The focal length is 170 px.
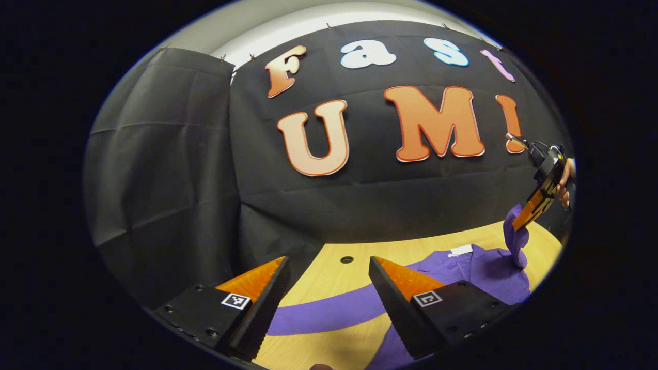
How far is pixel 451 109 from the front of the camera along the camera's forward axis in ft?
1.467

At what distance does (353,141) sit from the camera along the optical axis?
63.4 cm

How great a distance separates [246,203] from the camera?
85.8cm

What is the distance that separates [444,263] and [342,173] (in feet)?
1.936

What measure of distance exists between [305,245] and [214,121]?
0.942 m

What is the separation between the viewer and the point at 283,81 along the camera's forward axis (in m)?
0.646

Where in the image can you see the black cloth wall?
(168, 179)

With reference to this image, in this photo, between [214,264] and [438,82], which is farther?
[214,264]

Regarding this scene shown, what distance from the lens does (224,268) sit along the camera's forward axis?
0.611 meters

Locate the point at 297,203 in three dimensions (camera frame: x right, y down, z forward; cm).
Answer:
(-15.9, 10.4, 81.0)

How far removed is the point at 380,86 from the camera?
526mm

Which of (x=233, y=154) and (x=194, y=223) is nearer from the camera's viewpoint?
(x=194, y=223)

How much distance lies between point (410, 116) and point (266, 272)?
66.4 cm

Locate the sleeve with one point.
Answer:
(515, 242)

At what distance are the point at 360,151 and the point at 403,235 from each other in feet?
1.600

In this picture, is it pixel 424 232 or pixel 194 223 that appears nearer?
pixel 194 223

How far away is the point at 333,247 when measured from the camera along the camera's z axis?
78.6cm

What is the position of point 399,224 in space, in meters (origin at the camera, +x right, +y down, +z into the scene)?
(0.321, 0.202, 0.683)

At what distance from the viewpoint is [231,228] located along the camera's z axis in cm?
74.2
